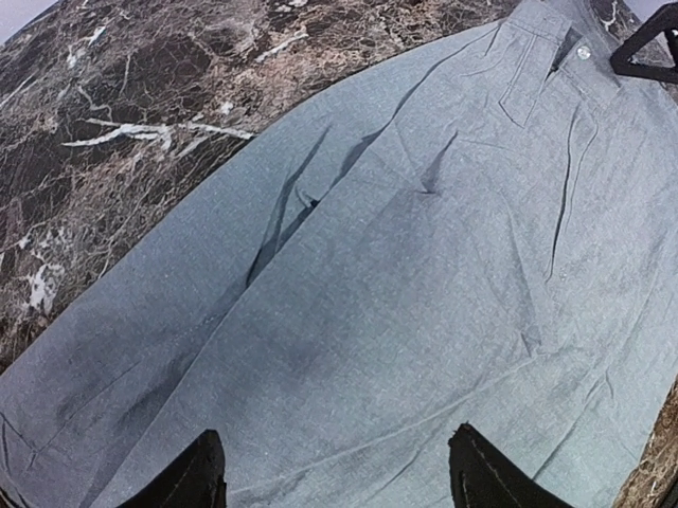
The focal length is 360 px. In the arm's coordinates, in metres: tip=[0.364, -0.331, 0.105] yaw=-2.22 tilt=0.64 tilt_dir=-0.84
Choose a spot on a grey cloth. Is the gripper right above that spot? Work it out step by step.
Grey cloth: pixel (439, 249)
Where the gripper would land: (316, 402)
Error right in the image ~ 0.064 m
Error up in the image ~ 0.074 m
Image right, in the arm's axes = (cos(yaw), sin(yaw)) = (cos(-2.22), sin(-2.22)) = (-0.605, -0.797)
Image up, in the arm's axes = (-sin(yaw), cos(yaw)) = (0.797, -0.605)
Move = error right * image right + error up * image up = 0.064 * (-0.605, -0.797) + 0.074 * (0.797, -0.605) = (0.020, -0.096) m
Goal = tip + move = (0.364, -0.331) + (0.020, -0.096) = (0.384, -0.427) m
Length of the move = sqrt(0.020**2 + (-0.096)**2) = 0.098 m
Lined up (within 0.02 m)? 0.098 >= 0.02, so no
